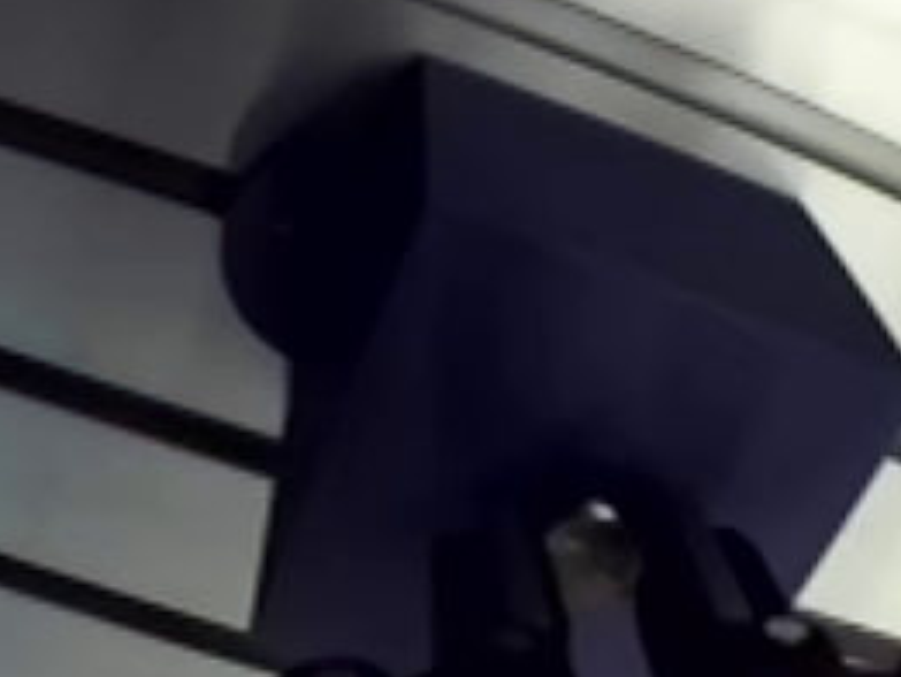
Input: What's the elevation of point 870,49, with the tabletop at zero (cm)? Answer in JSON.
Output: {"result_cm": 0.0}
